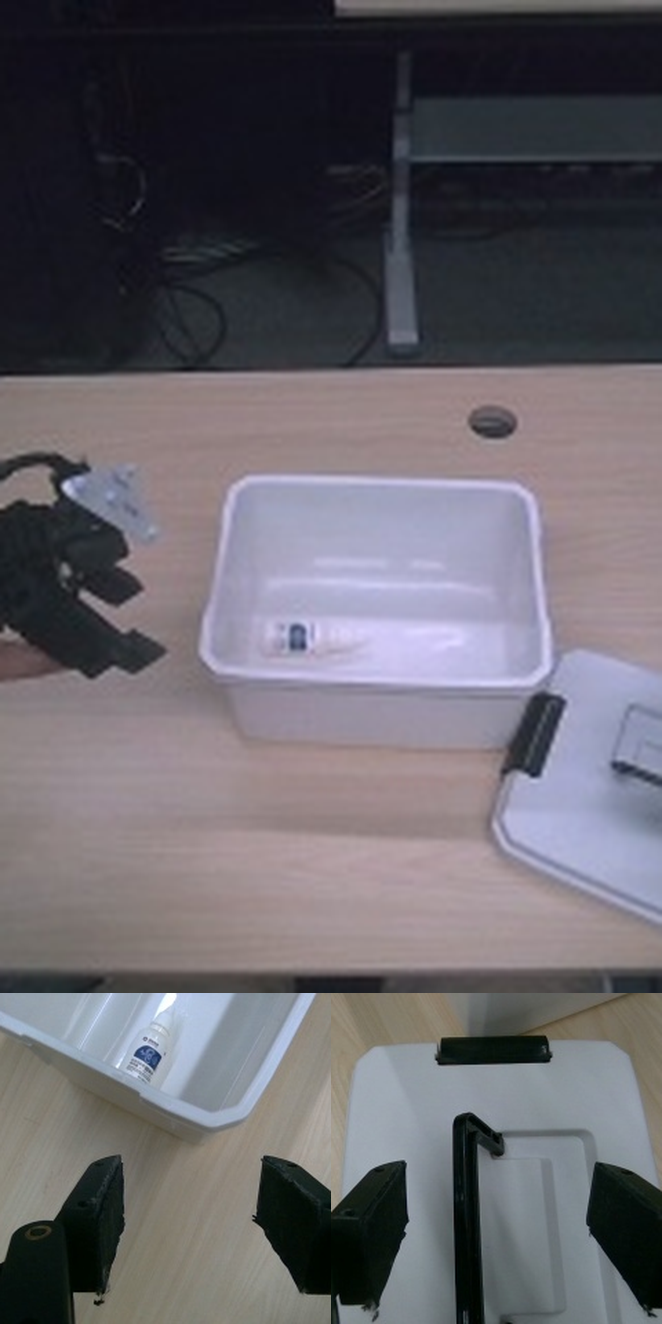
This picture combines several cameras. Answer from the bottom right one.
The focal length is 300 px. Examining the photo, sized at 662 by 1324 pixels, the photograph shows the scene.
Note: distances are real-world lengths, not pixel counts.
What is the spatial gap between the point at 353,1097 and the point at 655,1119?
20.1 cm

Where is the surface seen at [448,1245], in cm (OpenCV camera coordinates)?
(-2.5, 4.6, 15.5)

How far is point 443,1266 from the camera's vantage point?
152mm

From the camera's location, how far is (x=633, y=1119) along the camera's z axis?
184 millimetres

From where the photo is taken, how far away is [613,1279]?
6.36 inches

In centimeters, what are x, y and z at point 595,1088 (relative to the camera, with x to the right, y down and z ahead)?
(5.9, -4.2, 18.6)

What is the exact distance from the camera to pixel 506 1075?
0.597 ft

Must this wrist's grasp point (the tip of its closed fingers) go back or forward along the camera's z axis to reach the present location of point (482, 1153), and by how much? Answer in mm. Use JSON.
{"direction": "forward", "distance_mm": 55}

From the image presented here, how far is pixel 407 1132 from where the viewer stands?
16.7 cm

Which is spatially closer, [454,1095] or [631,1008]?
[454,1095]

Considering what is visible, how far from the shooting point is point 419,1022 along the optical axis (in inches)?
8.51

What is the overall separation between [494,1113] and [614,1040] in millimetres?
122

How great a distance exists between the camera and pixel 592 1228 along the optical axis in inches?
4.04

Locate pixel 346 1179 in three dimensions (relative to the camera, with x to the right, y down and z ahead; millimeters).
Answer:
(-83, 12, 159)

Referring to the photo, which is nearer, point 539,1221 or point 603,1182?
point 603,1182

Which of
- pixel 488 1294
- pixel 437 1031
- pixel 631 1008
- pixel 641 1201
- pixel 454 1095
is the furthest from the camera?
pixel 631 1008

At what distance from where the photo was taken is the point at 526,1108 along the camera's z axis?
178 millimetres

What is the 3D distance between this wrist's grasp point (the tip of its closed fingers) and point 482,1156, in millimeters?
55

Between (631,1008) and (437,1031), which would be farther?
(631,1008)

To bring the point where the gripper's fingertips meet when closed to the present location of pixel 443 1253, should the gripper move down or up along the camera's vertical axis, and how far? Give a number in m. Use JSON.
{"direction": "down", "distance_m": 0.043}

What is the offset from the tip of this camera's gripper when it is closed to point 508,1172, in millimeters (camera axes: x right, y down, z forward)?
(8, 2, 55)

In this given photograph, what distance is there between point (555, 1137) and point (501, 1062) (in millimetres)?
56

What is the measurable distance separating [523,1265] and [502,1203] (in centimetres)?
3.4

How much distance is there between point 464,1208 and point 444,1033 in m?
0.162

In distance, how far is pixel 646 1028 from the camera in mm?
237

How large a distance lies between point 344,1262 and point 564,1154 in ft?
0.447

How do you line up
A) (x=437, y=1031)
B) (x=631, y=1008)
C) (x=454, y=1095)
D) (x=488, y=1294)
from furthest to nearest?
1. (x=631, y=1008)
2. (x=437, y=1031)
3. (x=454, y=1095)
4. (x=488, y=1294)
